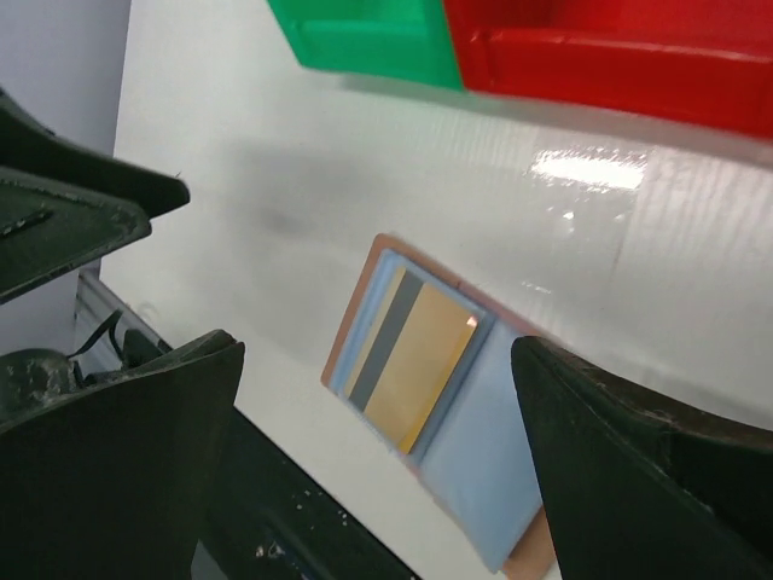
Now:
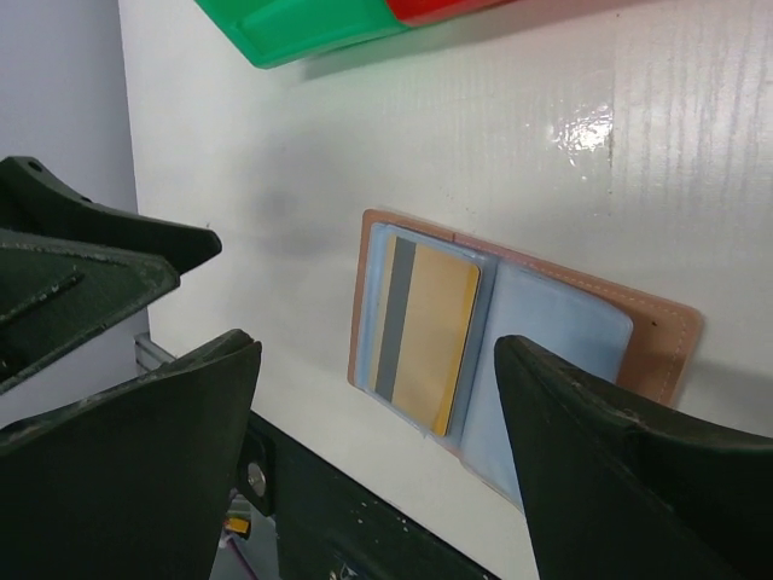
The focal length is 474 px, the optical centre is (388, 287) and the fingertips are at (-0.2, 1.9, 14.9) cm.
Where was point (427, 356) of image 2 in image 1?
[408, 381]
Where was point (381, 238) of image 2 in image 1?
[389, 265]
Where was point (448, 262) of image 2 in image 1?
[450, 307]
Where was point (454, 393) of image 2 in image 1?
[427, 419]
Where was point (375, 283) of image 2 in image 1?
[373, 302]
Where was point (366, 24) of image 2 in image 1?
[430, 78]
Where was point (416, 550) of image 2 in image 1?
[350, 543]
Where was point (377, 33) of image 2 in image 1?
[437, 87]
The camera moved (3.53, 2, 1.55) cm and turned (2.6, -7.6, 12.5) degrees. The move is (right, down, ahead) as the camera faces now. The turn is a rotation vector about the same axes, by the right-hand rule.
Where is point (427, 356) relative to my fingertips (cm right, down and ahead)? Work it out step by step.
In image 1: (408, 381)
Lens distortion: small
Corrected for the turn = (408, 381) rotated by (-2.6, 7.6, -12.5) degrees = (495, 392)
Disparity in x = 495 − 427 = 68 px
Pixels from centre = 495 − 388 = 107 px
Depth = (focal length × move right − pixels from centre × move ahead) / disparity = (474 × 3.53 − 107 × 1.55) / 68 = (1673.22 − 165.85) / 68 = 1507.37 / 68 = 22.2 cm
Right of the camera = (x − centre x) × depth / focal length = (427 − 388) × 22.2 / 474 = 1.8 cm
Down from the camera = (y − centre y) × depth / focal length = (356 − 287) × 22.2 / 474 = 3.2 cm
From the fingertips = (right, down, depth) − fingertips = (1.8, 3.2, 22.2) − (-0.2, 1.9, 14.9) = (2.0, 1.3, 7.3) cm
Between the fingers? no
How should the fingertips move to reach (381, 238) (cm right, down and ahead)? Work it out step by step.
In image 1: (389, 265)
Lens distortion: small
Corrected for the turn = (389, 265) rotated by (-2.6, 7.6, -12.5) degrees = (449, 280)
Disparity in x = 449 − 381 = 68 px
Pixels from centre = 449 − 388 = 61 px
Depth = (focal length × move right − pixels from centre × move ahead) / disparity = (474 × 3.53 − 61 × 1.55) / 68 = (1673.22 − 94.55) / 68 = 1578.67 / 68 = 23.2 cm
Right of the camera = (x − centre x) × depth / focal length = (381 − 388) × 23.2 / 474 = -0.3 cm
Down from the camera = (y − centre y) × depth / focal length = (238 − 287) × 23.2 / 474 = -2.4 cm
From the fingertips = (right, down, depth) − fingertips = (-0.3, -2.4, 23.2) − (-0.2, 1.9, 14.9) = (-0.1, -4.3, 8.3) cm
Between the fingers? no
